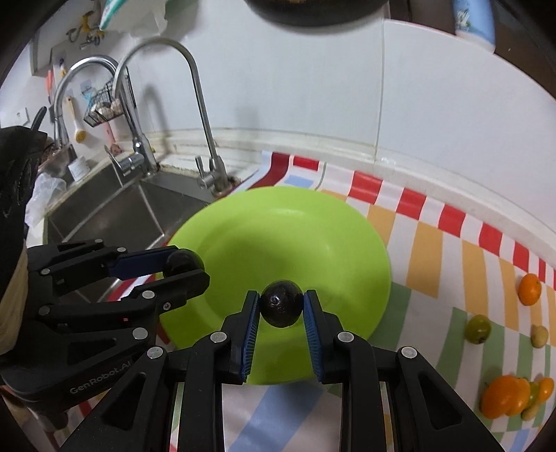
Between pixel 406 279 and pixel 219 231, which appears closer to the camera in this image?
pixel 406 279

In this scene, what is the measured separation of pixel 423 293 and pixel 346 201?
0.155 meters

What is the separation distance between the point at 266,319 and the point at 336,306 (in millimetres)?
69

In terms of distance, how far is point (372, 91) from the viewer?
0.205m

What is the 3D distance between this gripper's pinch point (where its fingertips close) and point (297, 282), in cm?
5.9

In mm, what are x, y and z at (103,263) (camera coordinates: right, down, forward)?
(-121, 16, 107)

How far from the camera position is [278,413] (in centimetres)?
11.3

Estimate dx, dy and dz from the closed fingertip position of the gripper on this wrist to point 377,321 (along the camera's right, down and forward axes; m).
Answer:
(0.070, 0.024, 0.010)

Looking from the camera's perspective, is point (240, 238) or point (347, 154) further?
point (347, 154)

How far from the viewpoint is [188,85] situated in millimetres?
331

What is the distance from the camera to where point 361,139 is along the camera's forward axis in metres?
0.262

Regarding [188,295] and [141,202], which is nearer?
[188,295]

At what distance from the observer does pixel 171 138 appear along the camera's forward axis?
46.3 cm

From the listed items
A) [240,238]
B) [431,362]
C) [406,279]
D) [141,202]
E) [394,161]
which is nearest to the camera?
[431,362]

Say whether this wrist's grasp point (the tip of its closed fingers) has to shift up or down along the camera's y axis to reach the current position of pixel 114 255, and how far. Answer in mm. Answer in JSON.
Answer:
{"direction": "up", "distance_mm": 25}

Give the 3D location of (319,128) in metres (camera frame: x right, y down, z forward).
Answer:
(0.056, -0.164, 0.284)

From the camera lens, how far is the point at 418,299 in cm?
16.5

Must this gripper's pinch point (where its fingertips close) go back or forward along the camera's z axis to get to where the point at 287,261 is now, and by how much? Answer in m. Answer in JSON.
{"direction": "forward", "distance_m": 0.075}

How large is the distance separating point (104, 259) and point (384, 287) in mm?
212

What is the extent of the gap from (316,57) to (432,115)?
0.546 ft

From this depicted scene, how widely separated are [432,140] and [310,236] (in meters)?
0.206

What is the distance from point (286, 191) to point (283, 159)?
0.094m

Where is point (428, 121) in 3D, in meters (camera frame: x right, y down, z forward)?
(0.183, -0.146, 0.189)

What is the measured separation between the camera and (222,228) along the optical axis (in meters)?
0.237

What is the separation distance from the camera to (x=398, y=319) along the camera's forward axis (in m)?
0.155

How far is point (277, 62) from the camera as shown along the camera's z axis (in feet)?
0.764

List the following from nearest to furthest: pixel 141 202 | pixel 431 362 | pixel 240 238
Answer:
pixel 431 362
pixel 240 238
pixel 141 202
